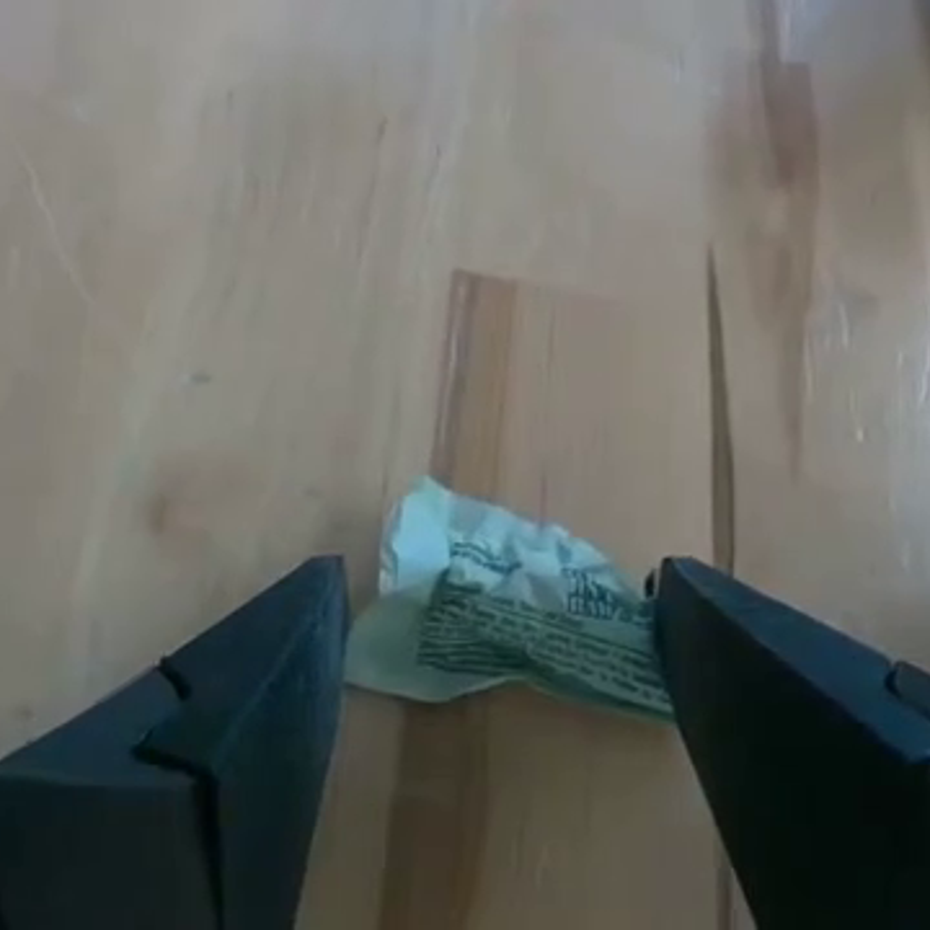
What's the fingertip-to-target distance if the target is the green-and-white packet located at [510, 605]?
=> About 0.3cm
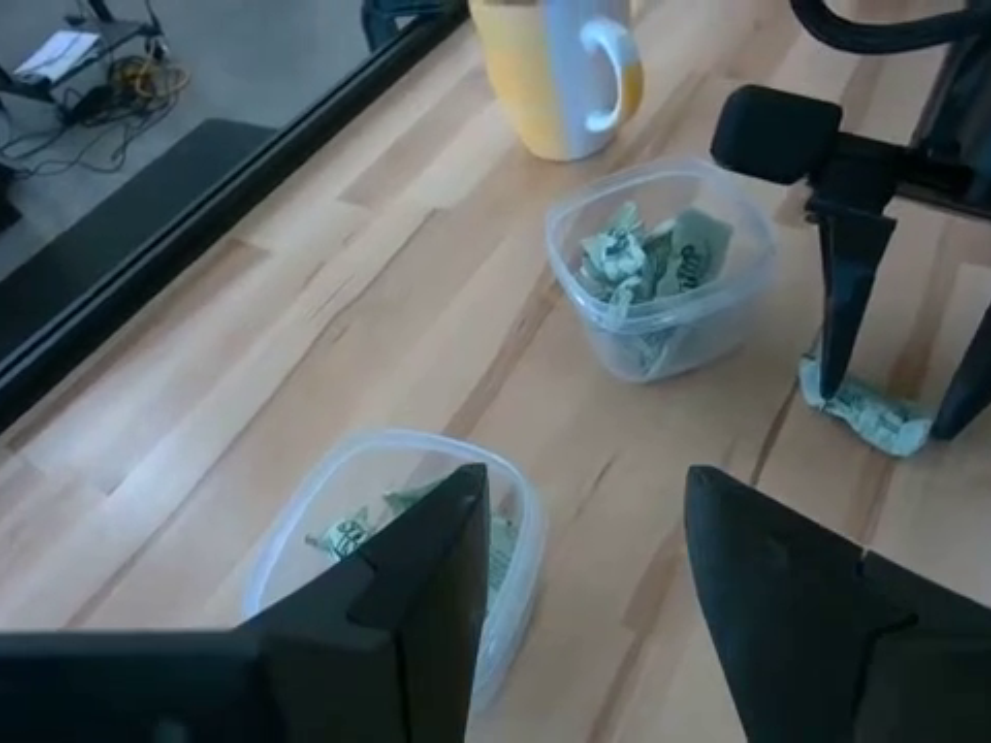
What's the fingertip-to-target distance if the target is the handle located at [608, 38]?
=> About 29.1cm
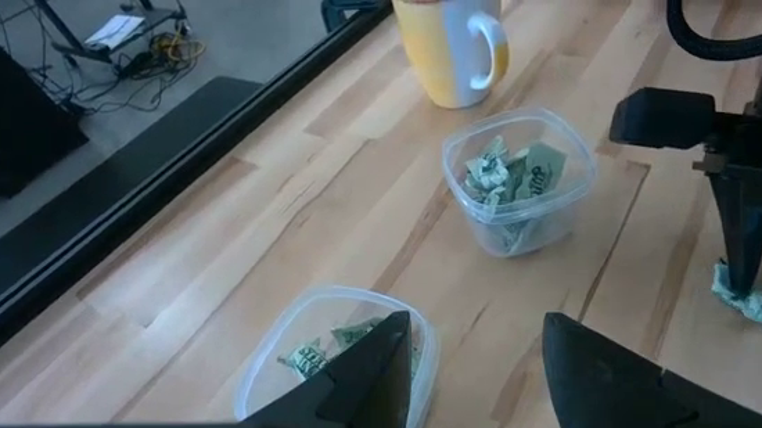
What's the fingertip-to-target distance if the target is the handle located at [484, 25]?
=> About 29.2cm
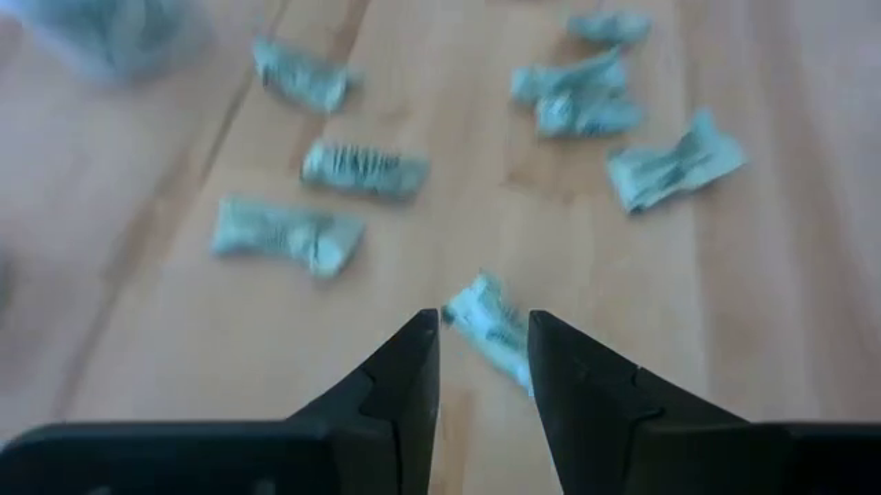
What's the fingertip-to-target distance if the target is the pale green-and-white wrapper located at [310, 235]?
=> About 9.8cm
